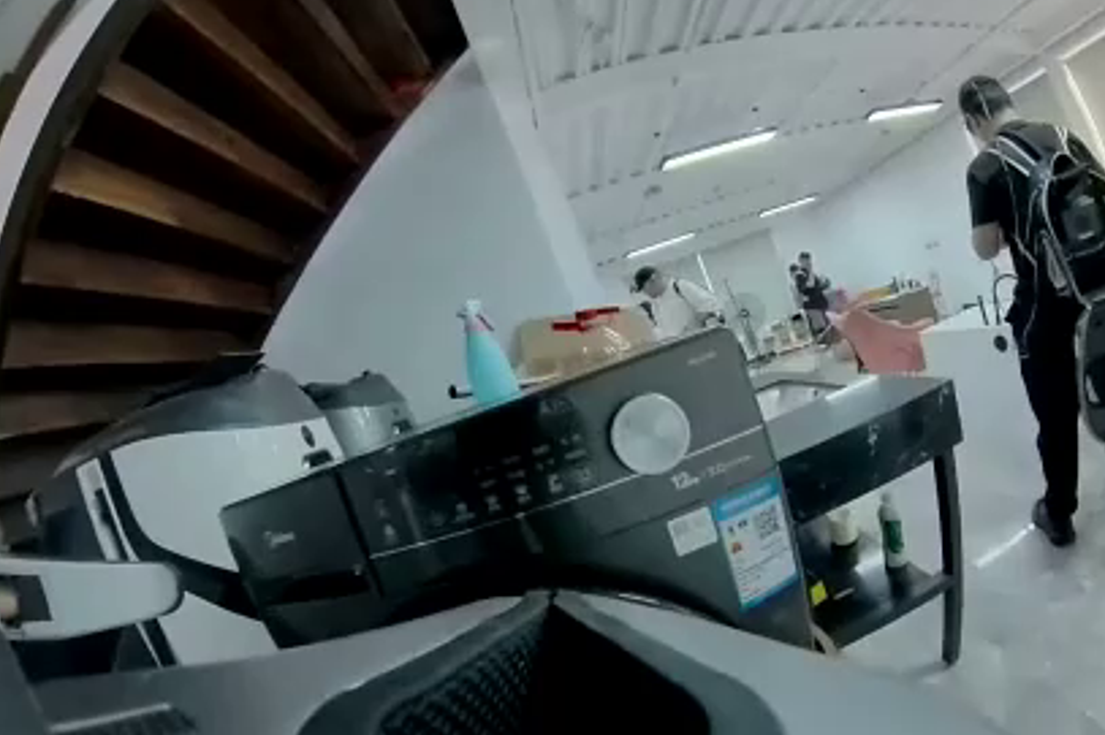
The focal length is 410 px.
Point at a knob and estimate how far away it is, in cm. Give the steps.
Position in the image: (647, 427)
Edges: (623, 462), (680, 404)
Size in pixels = √((680 - 623)² + (462 - 404)²) = 81 px
True size ≈ 6.5 cm
Distance from the camera = focal length × true size / size in pixels = 410 × 6.5 / 81 = 32.9 cm
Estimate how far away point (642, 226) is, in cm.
528.9
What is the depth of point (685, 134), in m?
3.54
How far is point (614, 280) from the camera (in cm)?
575.4
